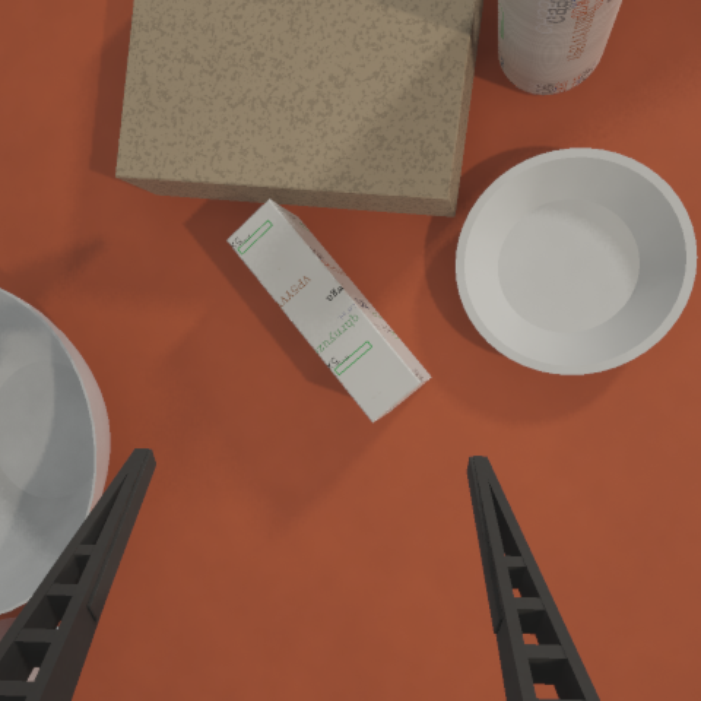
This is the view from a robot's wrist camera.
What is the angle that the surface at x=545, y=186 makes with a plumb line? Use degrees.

46 degrees

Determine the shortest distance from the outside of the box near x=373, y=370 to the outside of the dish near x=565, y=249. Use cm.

4 cm

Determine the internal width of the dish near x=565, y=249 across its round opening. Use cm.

10 cm

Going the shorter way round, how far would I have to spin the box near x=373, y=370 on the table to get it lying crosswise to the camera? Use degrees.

50 degrees

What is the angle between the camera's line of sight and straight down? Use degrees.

14 degrees

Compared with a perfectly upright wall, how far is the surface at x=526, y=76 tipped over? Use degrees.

0 degrees

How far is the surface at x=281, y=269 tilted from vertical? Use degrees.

90 degrees

